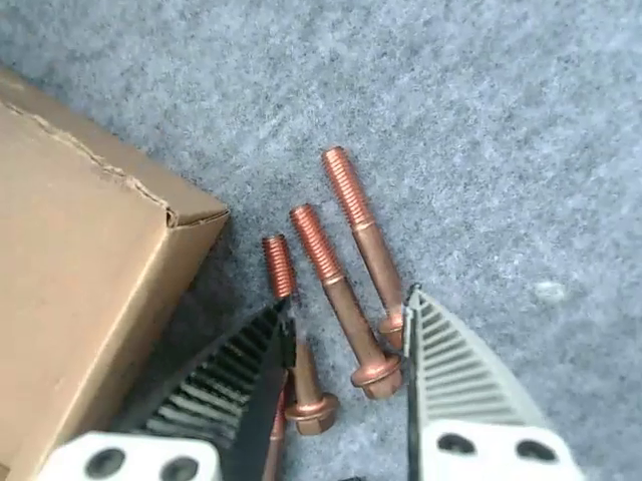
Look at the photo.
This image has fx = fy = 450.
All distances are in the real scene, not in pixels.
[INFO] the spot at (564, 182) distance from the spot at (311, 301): 0.099 m.
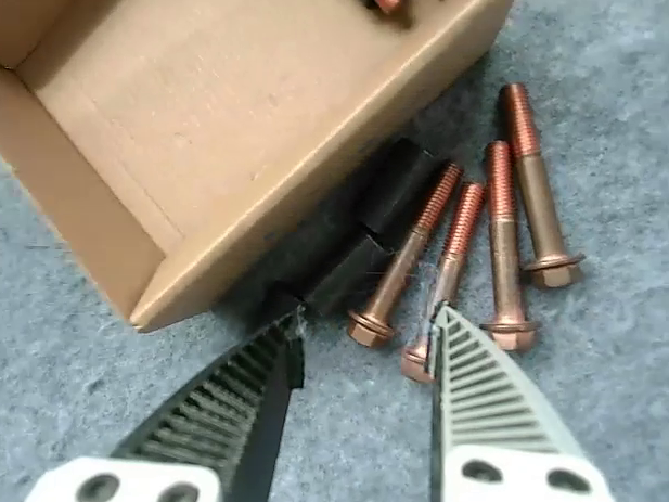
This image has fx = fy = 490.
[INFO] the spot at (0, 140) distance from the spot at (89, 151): 0.040 m.
